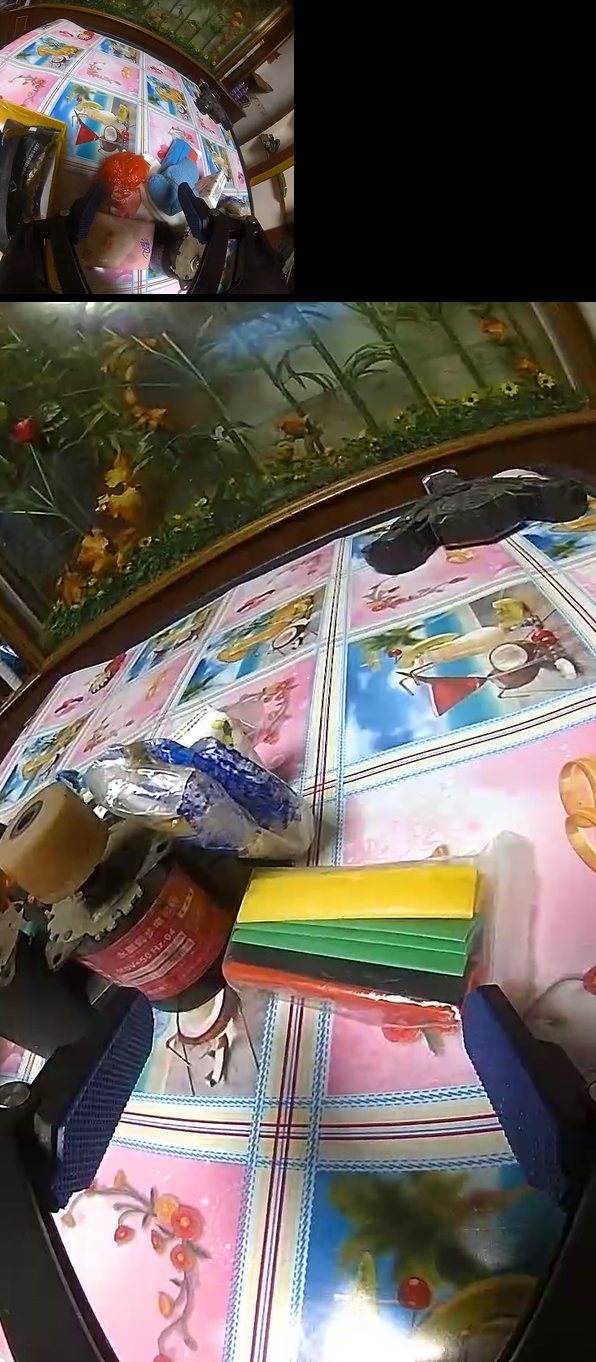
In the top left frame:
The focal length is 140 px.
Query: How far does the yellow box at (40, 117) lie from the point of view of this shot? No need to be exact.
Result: ~10 centimeters
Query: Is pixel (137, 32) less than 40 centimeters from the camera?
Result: no
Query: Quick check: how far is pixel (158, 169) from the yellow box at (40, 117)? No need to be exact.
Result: ~14 centimeters
